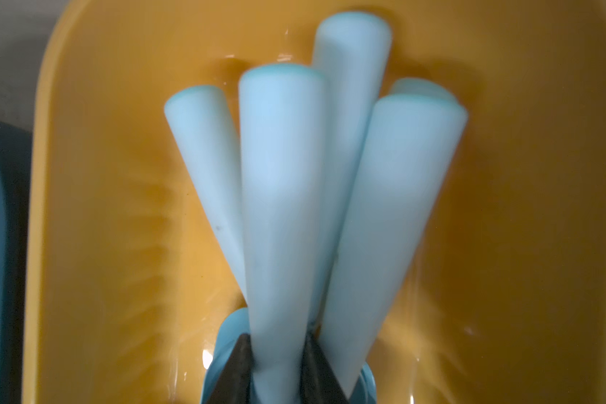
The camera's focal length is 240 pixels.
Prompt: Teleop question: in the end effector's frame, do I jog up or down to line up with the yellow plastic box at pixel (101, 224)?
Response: up

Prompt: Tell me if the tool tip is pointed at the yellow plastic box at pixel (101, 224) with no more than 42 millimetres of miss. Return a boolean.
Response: false

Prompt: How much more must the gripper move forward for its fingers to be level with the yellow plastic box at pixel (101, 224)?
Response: 23 millimetres

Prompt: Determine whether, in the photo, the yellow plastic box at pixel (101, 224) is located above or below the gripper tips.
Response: above

